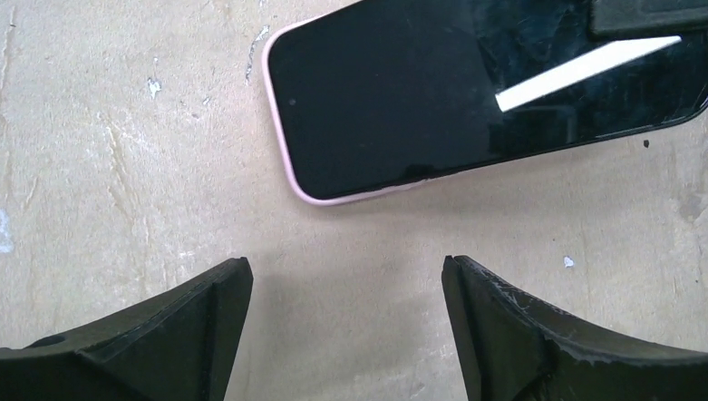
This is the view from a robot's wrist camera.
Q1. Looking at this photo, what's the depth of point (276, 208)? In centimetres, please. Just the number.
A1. 17.3

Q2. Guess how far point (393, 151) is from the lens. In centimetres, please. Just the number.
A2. 14.7

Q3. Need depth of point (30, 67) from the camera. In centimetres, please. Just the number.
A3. 16.7

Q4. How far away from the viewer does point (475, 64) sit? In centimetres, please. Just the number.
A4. 13.1

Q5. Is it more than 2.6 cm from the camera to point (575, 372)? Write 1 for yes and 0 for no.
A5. 1

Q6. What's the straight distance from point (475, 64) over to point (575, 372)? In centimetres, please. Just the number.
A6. 10.3

